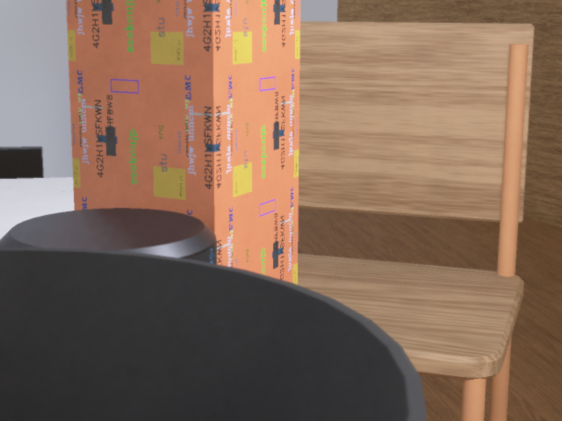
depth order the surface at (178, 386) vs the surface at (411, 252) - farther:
the surface at (411, 252)
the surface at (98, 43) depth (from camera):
36.9 cm
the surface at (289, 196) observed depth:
41.1 cm
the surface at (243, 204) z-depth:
37.7 cm
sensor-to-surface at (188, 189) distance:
36.1 cm
